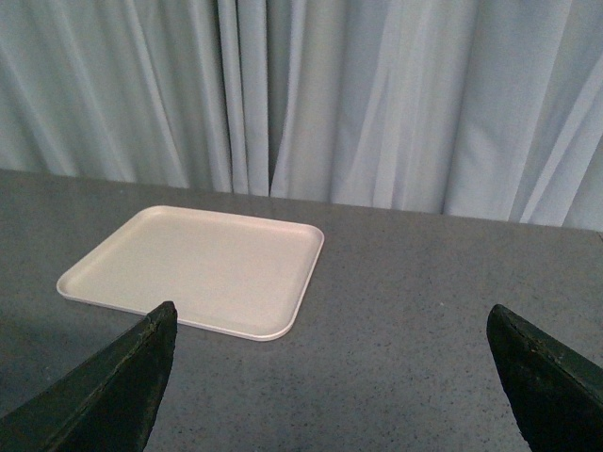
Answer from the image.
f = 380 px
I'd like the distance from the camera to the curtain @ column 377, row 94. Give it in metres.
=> around 0.517 metres
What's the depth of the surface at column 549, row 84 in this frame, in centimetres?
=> around 46.6 centimetres
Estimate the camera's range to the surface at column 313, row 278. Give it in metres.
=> around 0.490 metres
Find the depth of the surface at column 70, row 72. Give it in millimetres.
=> around 649 millimetres
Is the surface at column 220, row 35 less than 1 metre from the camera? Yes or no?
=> yes
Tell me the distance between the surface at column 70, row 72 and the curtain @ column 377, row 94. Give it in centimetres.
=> around 53.3 centimetres
